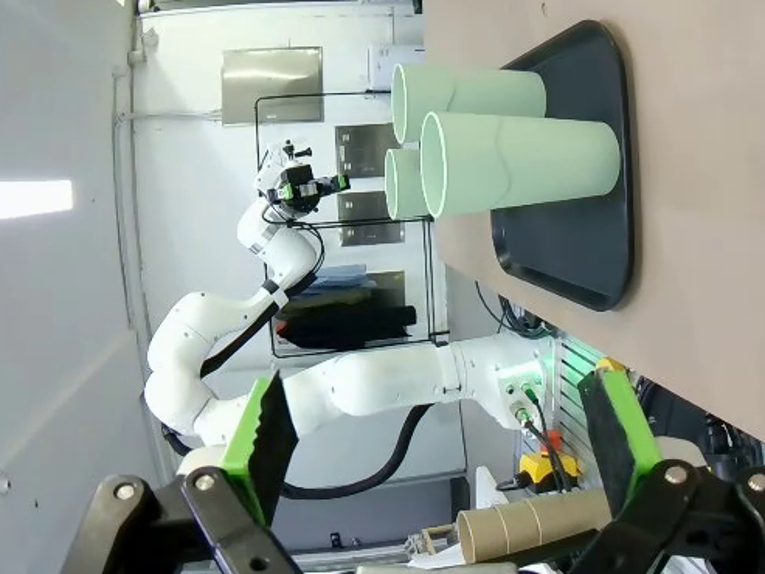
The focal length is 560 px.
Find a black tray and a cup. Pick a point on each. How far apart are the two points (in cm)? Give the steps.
Black tray: at (571, 248), depth ≈ 56.5 cm
Cup: at (422, 89), depth ≈ 55.2 cm
Gap across the image ≈ 22.1 cm
Depth gap = 56.5 − 55.2 = 1.3 cm
Distance = √(gap across the image² + depth gap²) = √(22.1² + 1.3²) = 22.1 cm
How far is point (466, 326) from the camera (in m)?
4.12
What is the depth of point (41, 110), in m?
2.51
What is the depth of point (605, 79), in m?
0.47
